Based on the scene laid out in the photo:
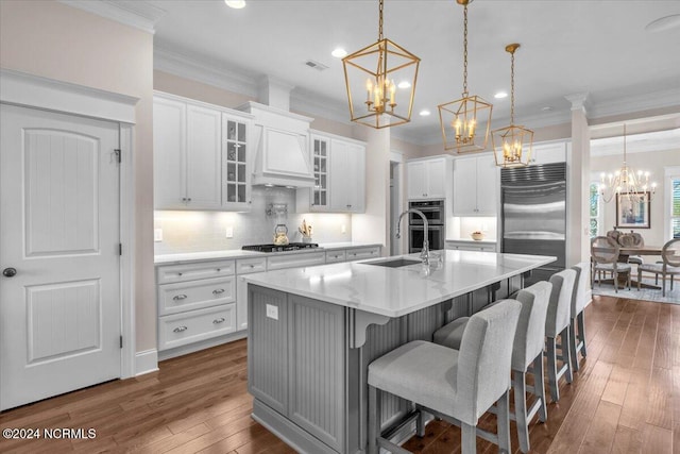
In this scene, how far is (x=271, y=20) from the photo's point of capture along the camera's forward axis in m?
3.22

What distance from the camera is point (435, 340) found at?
7.62 feet

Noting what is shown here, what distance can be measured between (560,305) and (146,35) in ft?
12.7

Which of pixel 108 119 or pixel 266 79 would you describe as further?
pixel 266 79

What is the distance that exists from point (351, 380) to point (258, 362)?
2.62ft

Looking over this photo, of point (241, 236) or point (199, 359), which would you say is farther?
point (241, 236)

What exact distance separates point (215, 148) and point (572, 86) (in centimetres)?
454

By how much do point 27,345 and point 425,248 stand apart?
2.93 meters

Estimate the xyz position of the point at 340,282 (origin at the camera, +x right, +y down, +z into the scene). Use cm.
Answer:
(0, 32, 213)

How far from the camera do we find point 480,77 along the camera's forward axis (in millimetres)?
4473

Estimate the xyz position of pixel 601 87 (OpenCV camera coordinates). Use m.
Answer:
(3.42, -1.82, 4.80)

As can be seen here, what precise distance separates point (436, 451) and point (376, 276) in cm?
102

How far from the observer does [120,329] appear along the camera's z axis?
9.69 ft

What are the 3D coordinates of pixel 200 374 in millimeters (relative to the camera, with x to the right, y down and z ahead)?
(-1165, 1231, 3064)

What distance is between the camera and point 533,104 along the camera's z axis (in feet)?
18.2

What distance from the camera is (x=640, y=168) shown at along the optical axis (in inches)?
316

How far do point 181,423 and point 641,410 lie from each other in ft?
9.95

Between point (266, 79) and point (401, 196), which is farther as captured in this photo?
point (401, 196)

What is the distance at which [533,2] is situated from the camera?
2938 mm

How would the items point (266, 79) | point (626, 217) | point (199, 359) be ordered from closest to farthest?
1. point (199, 359)
2. point (266, 79)
3. point (626, 217)

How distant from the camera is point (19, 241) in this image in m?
2.50

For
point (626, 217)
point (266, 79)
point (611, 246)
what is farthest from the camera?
point (626, 217)

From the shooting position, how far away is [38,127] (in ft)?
8.44
